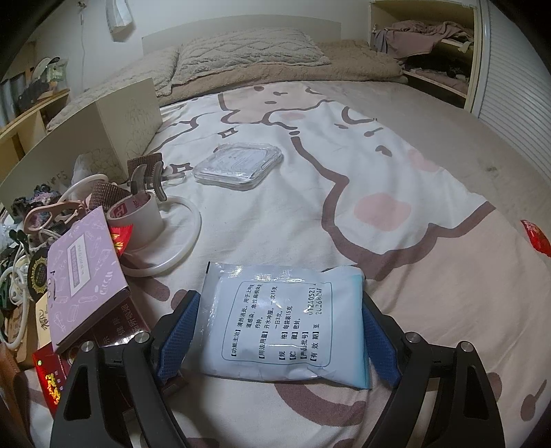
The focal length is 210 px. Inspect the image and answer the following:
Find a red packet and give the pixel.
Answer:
(536, 238)

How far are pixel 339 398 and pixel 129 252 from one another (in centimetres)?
15.8

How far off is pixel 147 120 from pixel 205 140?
145 millimetres

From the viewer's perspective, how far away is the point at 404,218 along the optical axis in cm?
13.9

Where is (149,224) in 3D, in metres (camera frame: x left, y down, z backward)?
(0.093, -0.009, -0.135)

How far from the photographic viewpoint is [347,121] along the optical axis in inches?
10.77

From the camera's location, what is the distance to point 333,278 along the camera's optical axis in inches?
4.31

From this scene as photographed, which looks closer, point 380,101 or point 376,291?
point 376,291

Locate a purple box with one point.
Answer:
(83, 276)

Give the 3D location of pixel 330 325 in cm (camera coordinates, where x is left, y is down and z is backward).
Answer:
(-2.4, 4.0, -9.0)

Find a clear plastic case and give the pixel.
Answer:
(238, 165)

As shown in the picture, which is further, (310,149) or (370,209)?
(310,149)

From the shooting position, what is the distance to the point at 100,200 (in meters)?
0.134

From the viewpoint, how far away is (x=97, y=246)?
0.093m

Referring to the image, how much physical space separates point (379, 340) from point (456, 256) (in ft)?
0.300

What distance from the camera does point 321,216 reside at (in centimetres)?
15.1

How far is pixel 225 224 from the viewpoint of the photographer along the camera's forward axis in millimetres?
150

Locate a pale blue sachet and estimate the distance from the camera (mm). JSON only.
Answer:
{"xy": [286, 317], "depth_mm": 96}

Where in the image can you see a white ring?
[188, 243]

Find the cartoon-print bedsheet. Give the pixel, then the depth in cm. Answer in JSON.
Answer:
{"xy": [379, 155], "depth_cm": 19.8}

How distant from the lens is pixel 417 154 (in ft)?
0.631

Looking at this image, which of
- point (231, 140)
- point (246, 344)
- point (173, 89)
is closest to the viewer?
point (246, 344)

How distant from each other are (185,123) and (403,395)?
0.447m
